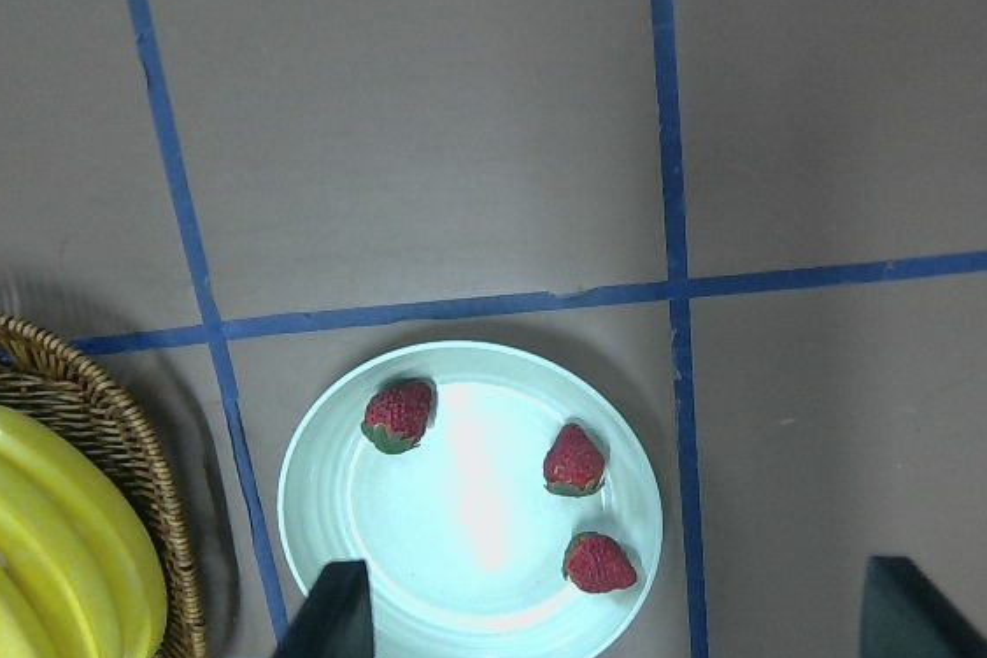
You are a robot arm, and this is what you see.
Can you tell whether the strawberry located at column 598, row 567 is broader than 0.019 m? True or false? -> True
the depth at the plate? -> Around 0.438 m
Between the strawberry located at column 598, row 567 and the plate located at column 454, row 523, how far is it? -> Around 0.082 m
